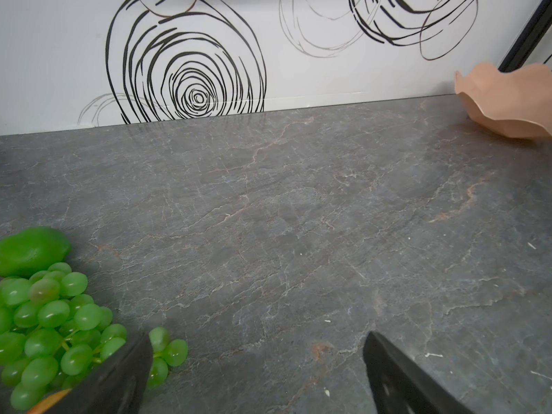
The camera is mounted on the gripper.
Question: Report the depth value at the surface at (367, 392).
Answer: 0.189 meters

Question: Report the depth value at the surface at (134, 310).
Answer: 0.214 meters

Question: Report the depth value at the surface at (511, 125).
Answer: 0.439 meters

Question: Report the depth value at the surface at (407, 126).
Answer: 0.487 meters

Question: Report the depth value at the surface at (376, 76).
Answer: 0.565 meters

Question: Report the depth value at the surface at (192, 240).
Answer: 0.272 meters

